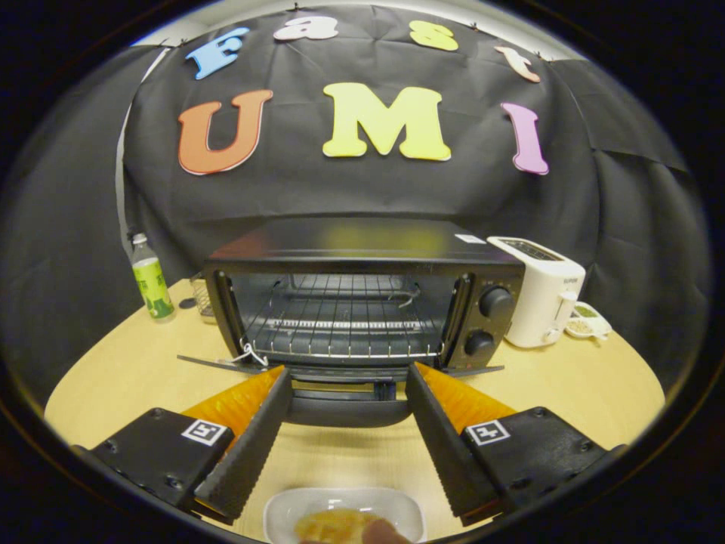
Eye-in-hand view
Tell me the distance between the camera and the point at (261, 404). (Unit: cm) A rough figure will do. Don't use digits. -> Nine centimetres.
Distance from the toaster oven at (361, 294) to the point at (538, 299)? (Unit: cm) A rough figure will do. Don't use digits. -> Thirty-one centimetres.
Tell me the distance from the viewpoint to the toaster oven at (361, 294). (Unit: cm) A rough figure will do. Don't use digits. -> Forty-five centimetres.
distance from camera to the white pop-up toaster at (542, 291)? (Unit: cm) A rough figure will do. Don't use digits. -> Twenty-nine centimetres.
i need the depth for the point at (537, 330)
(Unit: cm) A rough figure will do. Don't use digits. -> Thirty-one centimetres.
